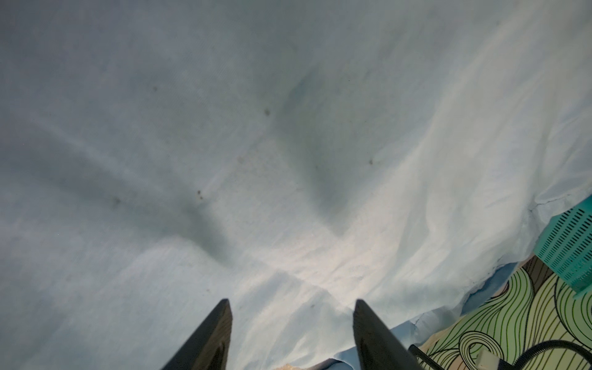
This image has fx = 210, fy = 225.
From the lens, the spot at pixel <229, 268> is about 12.4 cm away.
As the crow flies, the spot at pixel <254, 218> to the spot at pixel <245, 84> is 6.2 cm.
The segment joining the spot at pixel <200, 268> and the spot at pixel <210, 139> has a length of 7.0 cm.
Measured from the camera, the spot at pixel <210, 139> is 8.3 cm away.
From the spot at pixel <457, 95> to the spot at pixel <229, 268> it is 16.4 cm.
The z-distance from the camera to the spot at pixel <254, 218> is 11.3 cm.
